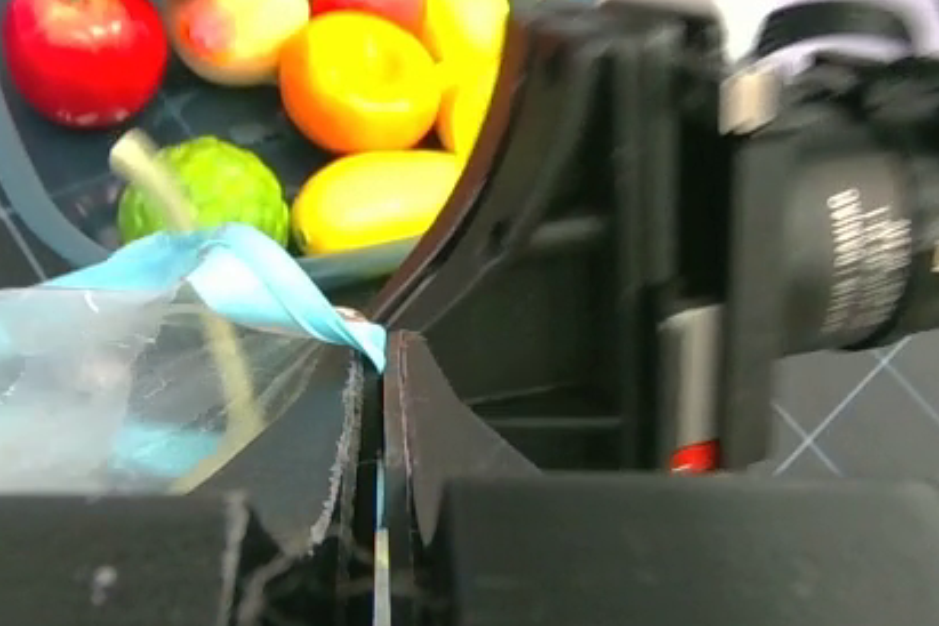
On the screen, which way vertically is the tray at (76, 181) from the orange ball at (357, 78)? Up or down?
down

Which way does the tray at (76, 181) need to move, left or right, to be horizontally centred in the photo?
right

What horizontal direction, left or right, takes the orange ball at (357, 78) to the tray at (76, 181) in this picture?
left

Quick one: the orange ball at (357, 78) wider than 200 millimetres? (Y/N)
N

